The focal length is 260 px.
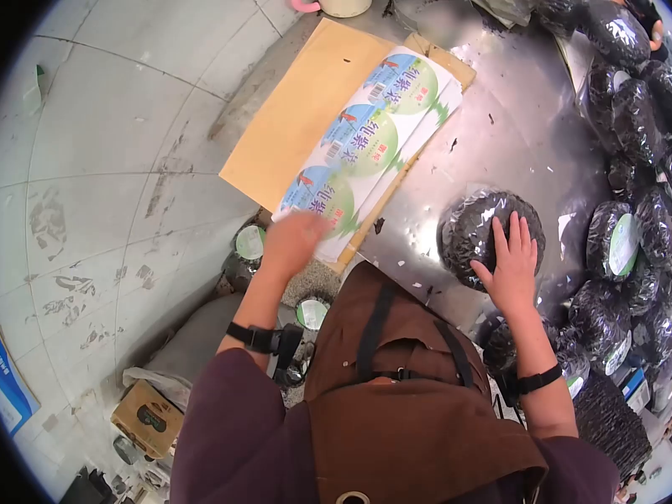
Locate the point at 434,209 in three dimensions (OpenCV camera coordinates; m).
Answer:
(0.193, -0.085, 0.477)

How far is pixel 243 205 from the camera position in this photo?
1050 mm

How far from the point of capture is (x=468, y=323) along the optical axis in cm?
52.1

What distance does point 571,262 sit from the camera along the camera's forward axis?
43.8cm

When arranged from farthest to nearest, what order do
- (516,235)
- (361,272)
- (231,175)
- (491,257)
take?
(361,272) → (231,175) → (491,257) → (516,235)

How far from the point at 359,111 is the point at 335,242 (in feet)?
0.817

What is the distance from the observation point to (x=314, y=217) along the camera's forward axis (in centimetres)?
36.3

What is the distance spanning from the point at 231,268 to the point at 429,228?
3.467 feet

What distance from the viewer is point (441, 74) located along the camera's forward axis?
367 millimetres

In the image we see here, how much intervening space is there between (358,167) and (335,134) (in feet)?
0.248

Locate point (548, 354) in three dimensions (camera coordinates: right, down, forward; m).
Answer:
(0.301, 0.150, 0.254)

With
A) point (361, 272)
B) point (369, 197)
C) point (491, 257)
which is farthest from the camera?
point (361, 272)

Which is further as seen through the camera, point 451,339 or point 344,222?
point 344,222

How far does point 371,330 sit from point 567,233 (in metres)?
0.518

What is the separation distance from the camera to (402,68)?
1.237 feet

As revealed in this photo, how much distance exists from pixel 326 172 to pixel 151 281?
69.1 cm

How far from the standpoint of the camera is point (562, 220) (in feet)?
1.386

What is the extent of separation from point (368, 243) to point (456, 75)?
0.398 meters

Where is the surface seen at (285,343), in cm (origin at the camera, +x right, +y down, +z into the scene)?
(-7.6, 13.3, 35.6)

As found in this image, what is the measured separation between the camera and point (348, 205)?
1.499ft

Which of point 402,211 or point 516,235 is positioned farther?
point 402,211

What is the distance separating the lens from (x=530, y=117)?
1.253 ft

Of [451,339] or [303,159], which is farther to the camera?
[303,159]
